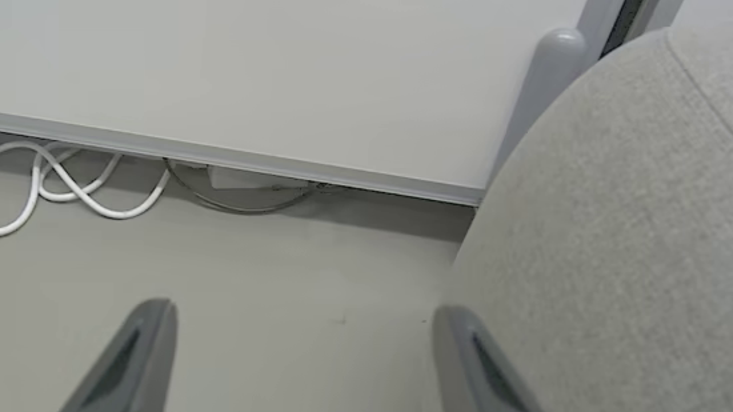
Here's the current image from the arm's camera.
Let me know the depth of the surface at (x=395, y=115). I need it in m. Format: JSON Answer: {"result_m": 0.610}
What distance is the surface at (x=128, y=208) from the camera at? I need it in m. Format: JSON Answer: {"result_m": 0.646}
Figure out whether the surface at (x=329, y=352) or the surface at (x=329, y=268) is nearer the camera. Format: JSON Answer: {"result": "surface at (x=329, y=352)"}
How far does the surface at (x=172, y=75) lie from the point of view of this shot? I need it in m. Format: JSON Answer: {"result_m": 0.586}
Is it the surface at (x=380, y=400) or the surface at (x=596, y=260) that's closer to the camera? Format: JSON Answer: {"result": "surface at (x=596, y=260)"}
